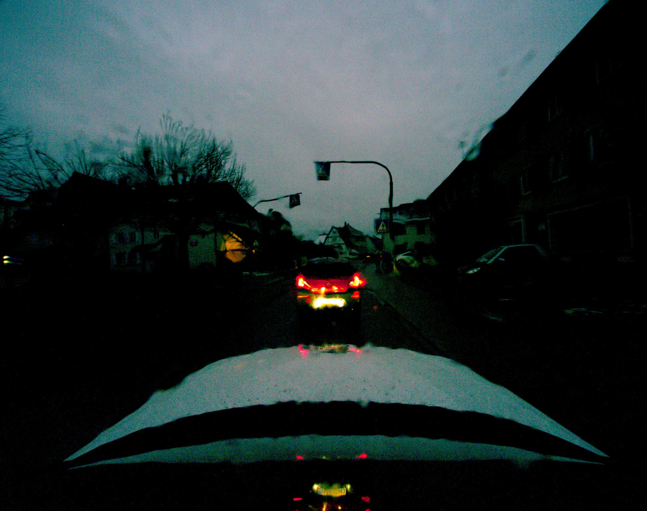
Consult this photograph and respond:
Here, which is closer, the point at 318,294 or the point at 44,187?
the point at 318,294

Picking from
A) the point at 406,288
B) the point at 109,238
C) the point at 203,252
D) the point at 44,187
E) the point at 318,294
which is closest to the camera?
the point at 318,294

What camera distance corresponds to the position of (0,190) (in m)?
11.0

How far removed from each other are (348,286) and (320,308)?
82 centimetres

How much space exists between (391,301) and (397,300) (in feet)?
0.87

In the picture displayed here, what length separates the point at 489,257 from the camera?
754 cm

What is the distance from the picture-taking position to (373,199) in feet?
40.3

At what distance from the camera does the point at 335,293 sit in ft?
18.2

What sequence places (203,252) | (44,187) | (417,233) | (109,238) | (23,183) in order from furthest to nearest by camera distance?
(417,233) → (109,238) → (203,252) → (44,187) → (23,183)

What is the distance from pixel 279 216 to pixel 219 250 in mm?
33751

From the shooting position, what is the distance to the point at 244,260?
2487cm

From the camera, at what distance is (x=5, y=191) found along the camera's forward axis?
10988mm

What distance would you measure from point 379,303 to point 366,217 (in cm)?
612

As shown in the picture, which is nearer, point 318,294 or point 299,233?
point 318,294

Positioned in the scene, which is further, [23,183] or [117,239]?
[117,239]

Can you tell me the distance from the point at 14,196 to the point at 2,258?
256 ft

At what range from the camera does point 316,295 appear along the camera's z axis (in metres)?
5.59

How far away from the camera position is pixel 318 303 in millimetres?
5527

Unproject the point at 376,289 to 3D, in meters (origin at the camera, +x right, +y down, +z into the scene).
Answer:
(2.03, 1.47, 10.07)

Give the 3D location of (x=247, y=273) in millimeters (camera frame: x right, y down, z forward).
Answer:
(-6872, 1632, 20797)

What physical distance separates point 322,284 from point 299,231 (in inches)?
1028

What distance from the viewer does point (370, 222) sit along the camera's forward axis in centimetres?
1242

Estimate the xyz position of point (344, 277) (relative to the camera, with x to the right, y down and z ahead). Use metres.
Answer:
(0.38, 0.53, 5.68)
